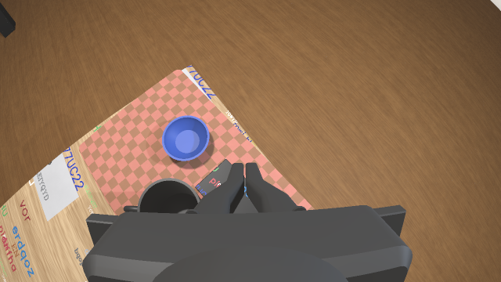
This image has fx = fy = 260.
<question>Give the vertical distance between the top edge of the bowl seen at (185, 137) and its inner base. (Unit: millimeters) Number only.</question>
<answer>19</answer>
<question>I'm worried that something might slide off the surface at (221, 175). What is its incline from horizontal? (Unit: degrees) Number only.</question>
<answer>0</answer>
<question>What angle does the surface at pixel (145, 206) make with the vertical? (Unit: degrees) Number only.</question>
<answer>2</answer>
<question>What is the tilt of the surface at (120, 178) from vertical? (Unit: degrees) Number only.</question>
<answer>90</answer>
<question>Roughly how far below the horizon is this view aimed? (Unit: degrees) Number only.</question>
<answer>69</answer>
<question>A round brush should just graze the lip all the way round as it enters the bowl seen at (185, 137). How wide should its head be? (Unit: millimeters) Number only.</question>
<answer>80</answer>
